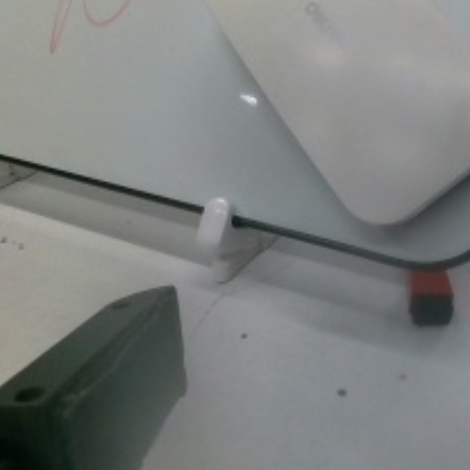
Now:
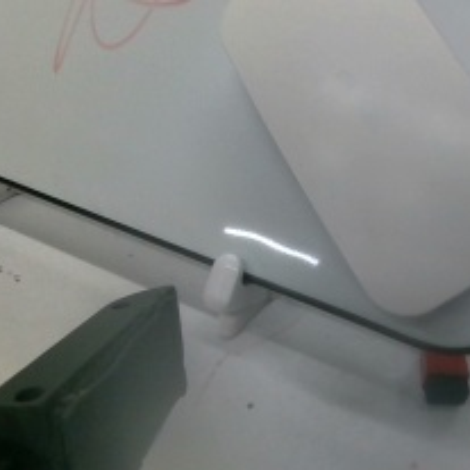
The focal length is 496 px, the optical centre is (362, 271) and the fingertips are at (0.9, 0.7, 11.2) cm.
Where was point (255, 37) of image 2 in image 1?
out of view
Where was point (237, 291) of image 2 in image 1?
[227, 233]
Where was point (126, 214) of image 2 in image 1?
[120, 175]
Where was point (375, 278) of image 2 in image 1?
[352, 190]
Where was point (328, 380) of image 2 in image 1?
[318, 311]
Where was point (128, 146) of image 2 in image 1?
[121, 112]
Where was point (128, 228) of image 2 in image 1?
[122, 188]
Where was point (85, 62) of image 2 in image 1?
[79, 41]
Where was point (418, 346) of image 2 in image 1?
[400, 265]
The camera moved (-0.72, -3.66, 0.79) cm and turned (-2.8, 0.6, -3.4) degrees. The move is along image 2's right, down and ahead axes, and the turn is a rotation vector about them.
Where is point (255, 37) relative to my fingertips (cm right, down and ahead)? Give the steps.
In image 1: out of view, so can't triangulate
Depth by eye ~ 17.7 cm
Right of the camera = (x - centre x) * depth / focal length = (255 - 362) * 17.7 / 496 = -3.8 cm
Down from the camera = (y - centre y) * depth / focal length = (37 - 271) * 17.7 / 496 = -8.4 cm
From the fingertips = (right, down, depth) - fingertips = (-3.8, -8.4, 17.7) - (0.9, 0.7, 11.2) = (-4.7, -9.1, 6.5) cm
If I closed now, would that point be between the fingertips? no
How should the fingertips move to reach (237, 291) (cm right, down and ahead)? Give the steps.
In image 1: (227, 233)
Lens distortion: small
With the camera's turn undone = (227, 233) rotated by (2.8, -0.6, 3.4) degrees = (224, 200)
Disparity in y = 200 - 291 = -91 px
Pixels from centre = 200 - 271 = -71 px
Depth = (focal length * move down - pixels from centre * move ahead) / disparity = (496 * (-3.66) - (-71) * 0.79) / (-91) = (-1815.36 - (-56.09)) / (-91) = -1759.27 / (-91) = 19.3 cm
Right of the camera = (x - centre x) * depth / focal length = (237 - 362) * 19.3 / 496 = -4.9 cm
Down from the camera = (y - centre y) * depth / focal length = (291 - 271) * 19.3 / 496 = 0.8 cm
From the fingertips = (right, down, depth) - fingertips = (-4.9, 0.8, 19.3) - (0.9, 0.7, 11.2) = (-5.8, 0.1, 8.1) cm
If I closed now, would that point be between the fingertips? no
